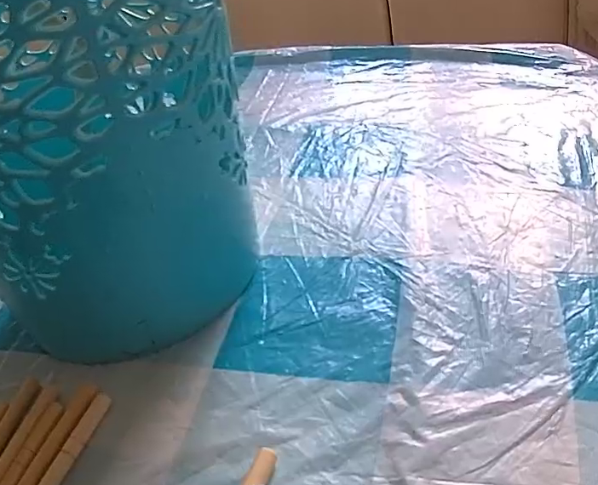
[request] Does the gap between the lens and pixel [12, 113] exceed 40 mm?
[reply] Yes.
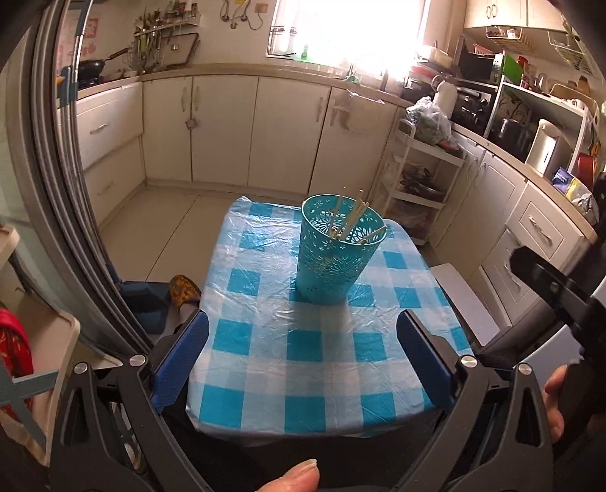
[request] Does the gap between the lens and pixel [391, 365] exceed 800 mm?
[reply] No.
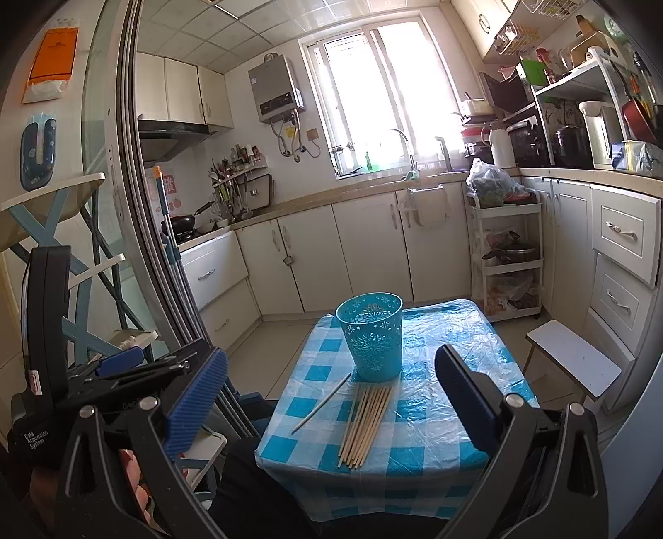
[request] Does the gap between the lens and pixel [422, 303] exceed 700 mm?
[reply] Yes.
